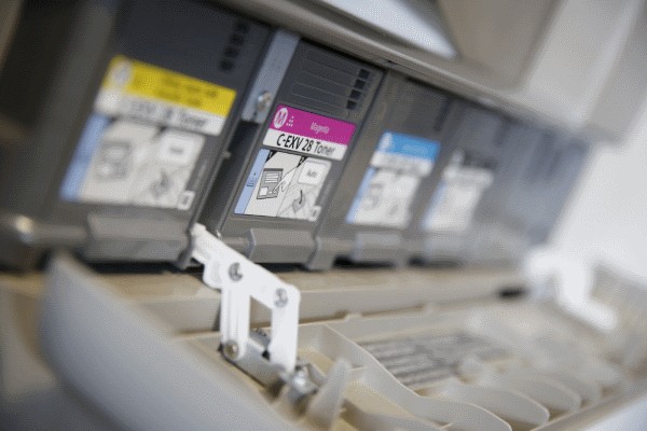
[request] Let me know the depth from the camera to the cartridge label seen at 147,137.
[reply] 0.538 m
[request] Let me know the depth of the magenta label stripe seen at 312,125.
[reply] 0.621 m
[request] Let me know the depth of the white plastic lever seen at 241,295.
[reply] 0.574 m
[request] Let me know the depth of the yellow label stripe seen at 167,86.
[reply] 0.533 m
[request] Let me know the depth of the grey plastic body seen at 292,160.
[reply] 0.618 m
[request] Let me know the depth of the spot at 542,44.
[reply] 0.754 m
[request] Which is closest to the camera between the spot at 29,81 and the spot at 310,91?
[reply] the spot at 29,81
